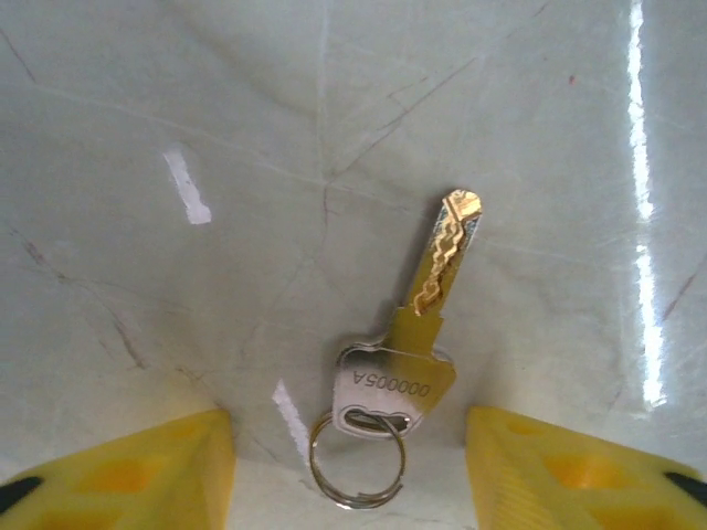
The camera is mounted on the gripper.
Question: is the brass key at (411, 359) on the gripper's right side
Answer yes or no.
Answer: Yes

